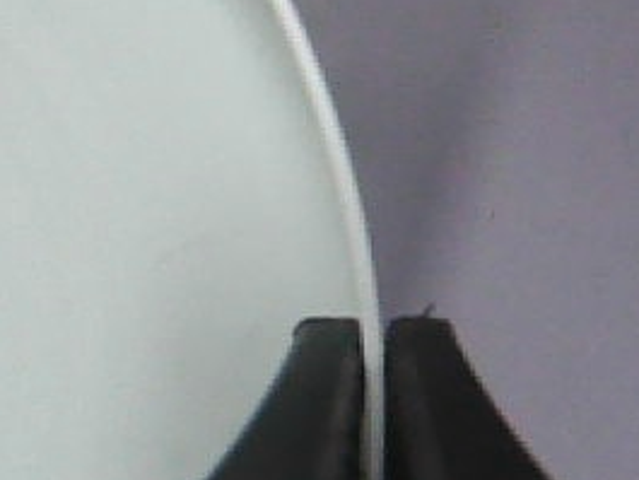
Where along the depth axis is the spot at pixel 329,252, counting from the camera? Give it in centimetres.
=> Roughly 13.2 centimetres.
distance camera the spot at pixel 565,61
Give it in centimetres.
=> Roughly 175.1 centimetres.
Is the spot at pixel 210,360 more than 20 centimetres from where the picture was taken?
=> No.
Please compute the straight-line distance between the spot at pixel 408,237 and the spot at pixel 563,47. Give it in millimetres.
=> Roughly 459 millimetres.
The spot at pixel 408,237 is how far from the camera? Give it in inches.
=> Roughly 60.4 inches.
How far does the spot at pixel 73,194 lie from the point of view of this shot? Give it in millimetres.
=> Roughly 143 millimetres.
